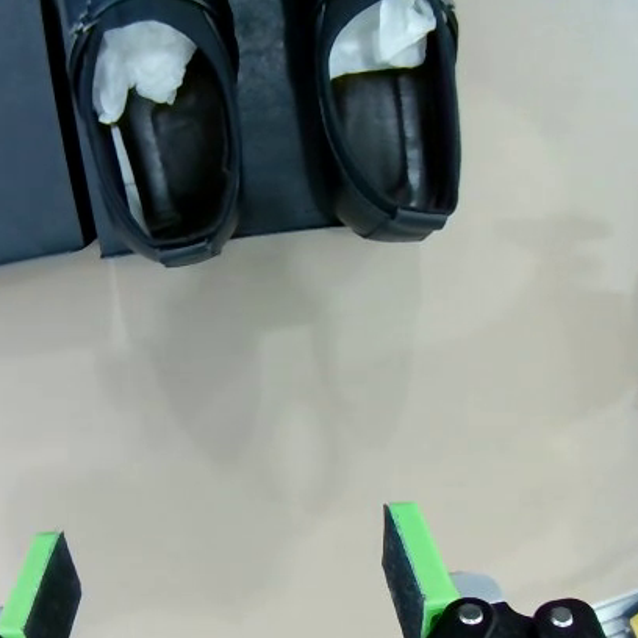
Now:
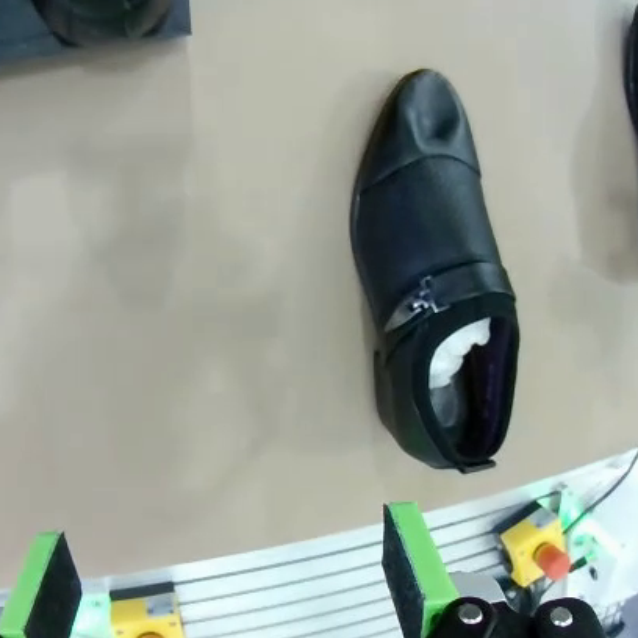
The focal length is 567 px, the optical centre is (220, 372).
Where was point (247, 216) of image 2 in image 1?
[464, 366]
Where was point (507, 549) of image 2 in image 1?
[634, 632]
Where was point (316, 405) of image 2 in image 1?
[507, 524]
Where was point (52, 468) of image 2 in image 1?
[279, 581]
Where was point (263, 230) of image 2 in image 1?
[476, 378]
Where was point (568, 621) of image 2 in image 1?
on the gripper
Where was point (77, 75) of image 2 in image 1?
[321, 235]
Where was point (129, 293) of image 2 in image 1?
[363, 433]
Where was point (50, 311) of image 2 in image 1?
[293, 449]
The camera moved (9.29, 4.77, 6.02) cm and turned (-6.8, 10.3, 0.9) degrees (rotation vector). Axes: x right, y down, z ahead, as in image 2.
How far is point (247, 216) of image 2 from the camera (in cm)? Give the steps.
Match in image 1: (464, 366)
Lens distortion: too large to triangulate
Depth ≈ 37.1 cm
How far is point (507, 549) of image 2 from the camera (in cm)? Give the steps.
Match in image 1: (634, 632)
Lens distortion: too large to triangulate
Depth ≈ 63.9 cm
